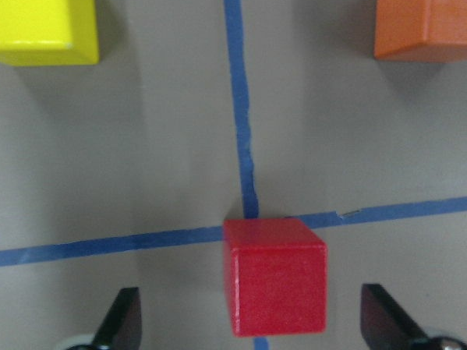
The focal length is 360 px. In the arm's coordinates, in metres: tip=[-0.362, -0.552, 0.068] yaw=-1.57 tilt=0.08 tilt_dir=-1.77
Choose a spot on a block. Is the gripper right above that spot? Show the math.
Block: pixel (274, 256)
Where the gripper would land: (241, 275)
Error right in the picture ≈ 0.016 m
Error up in the picture ≈ 0.009 m
Picture right, in the arm's axes = (cos(yaw), sin(yaw)) = (cos(-1.57), sin(-1.57)) = (0.001, -1.000)
Picture up, in the arm's axes = (-sin(yaw), cos(yaw)) = (1.000, 0.001)
Move = error right * picture right + error up * picture up = 0.016 * (0.001, -1.000) + 0.009 * (1.000, 0.001) = (0.009, -0.016) m
New position = tip + move = (-0.362, -0.552) + (0.009, -0.016) = (-0.353, -0.568) m
Distance to move = sqrt(0.009^2 + (-0.016)^2) = 0.018 m
Lined up (within 0.02 m)? 0.018 < 0.02, so yes
